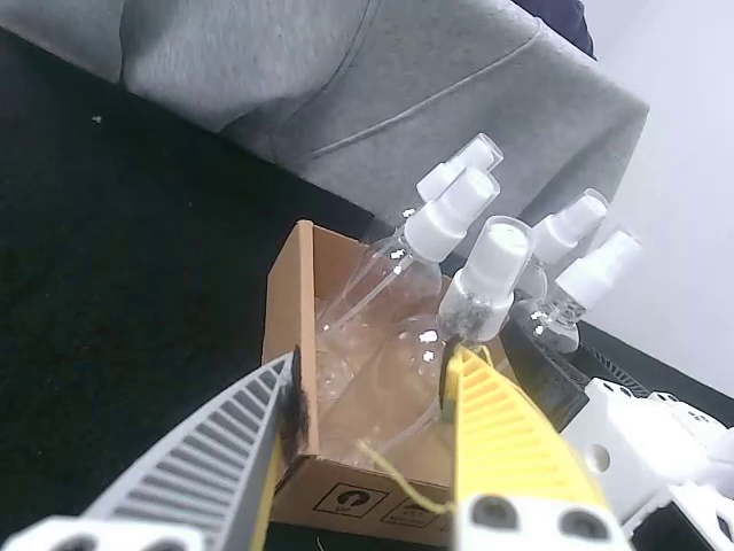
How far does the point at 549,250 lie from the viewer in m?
0.272

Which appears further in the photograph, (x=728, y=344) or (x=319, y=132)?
(x=728, y=344)

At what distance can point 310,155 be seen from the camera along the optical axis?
42.1 cm

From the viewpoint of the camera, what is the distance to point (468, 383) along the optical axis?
0.130 m

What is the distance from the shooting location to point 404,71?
36.3 cm

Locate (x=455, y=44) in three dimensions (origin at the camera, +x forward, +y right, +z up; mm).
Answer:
(346, 68, 150)

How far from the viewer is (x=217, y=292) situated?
0.978 feet

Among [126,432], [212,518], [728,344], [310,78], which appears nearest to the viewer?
[212,518]

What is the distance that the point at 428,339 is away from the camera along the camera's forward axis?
189mm

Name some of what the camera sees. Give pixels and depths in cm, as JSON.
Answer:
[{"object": "box", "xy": [287, 311], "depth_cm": 24.7}]

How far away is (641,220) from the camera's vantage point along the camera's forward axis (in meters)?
0.962

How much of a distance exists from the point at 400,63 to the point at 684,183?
75.7 cm

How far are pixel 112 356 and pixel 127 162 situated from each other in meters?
0.154

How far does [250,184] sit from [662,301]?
0.825m

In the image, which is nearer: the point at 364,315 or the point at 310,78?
the point at 364,315

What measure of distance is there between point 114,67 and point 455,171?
0.303 meters

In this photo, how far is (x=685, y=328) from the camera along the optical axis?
88.2 centimetres

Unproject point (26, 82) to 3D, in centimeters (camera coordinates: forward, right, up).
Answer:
(34.5, -21.7, 12.5)
